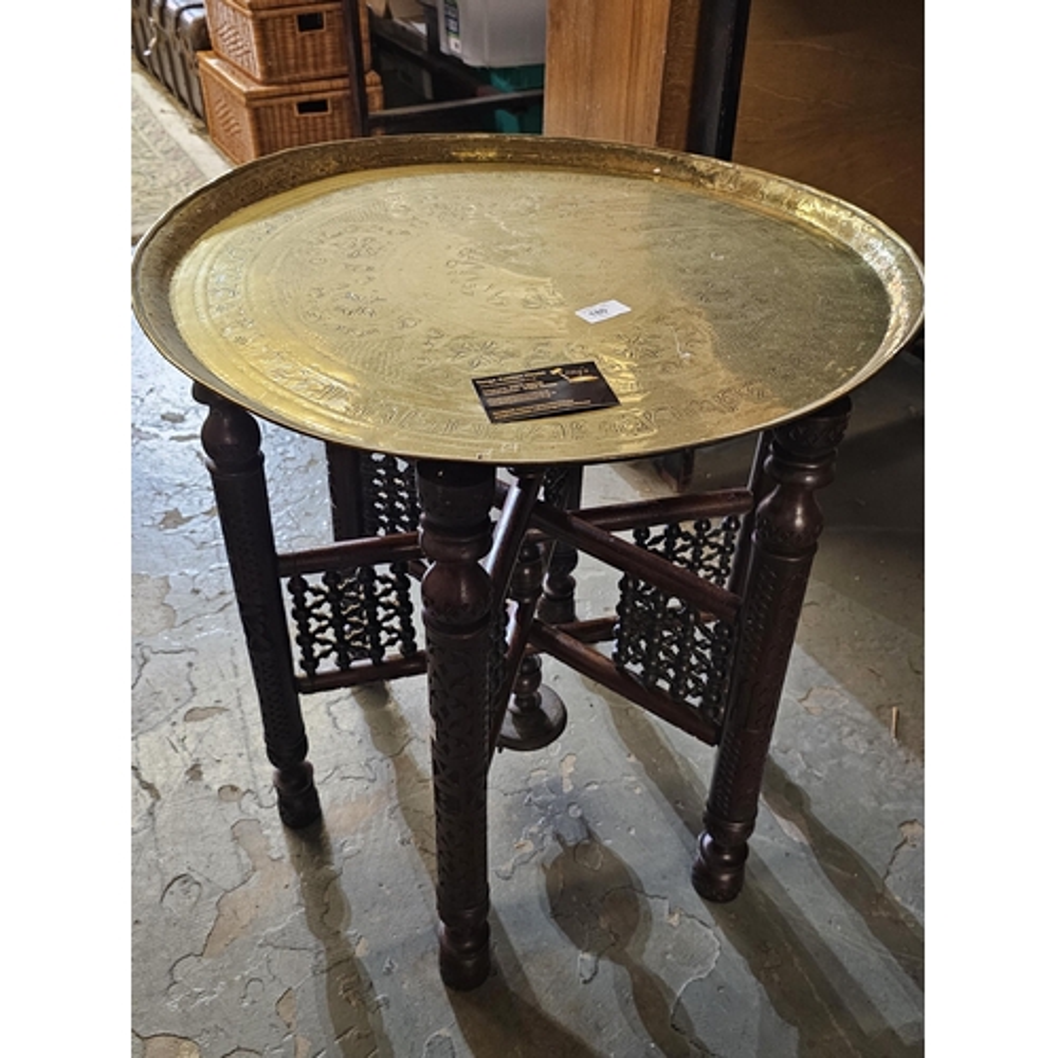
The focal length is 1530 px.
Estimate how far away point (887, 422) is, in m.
1.934
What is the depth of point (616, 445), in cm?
95.6
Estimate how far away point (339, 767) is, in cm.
139.3
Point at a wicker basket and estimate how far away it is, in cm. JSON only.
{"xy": [269, 111], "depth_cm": 237.4}
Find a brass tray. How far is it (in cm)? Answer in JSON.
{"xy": [508, 293], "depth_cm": 110.0}
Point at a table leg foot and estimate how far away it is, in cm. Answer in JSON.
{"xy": [720, 864], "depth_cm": 126.5}
